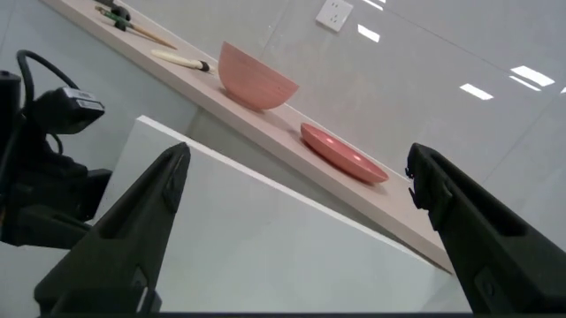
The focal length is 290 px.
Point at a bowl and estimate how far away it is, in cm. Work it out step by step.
Location: (258, 87)
Edges: (218, 64), (284, 103)
Size in the image = √((284 − 218)² + (103 − 64)²) = 77 px
Real size ≈ 12.3 cm
Distance from the camera = focal length × real size ÷ size in the image = 290 × 12.3 ÷ 77 = 46.3 cm
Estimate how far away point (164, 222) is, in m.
0.096
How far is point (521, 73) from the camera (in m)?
0.733
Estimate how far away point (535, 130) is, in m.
0.744
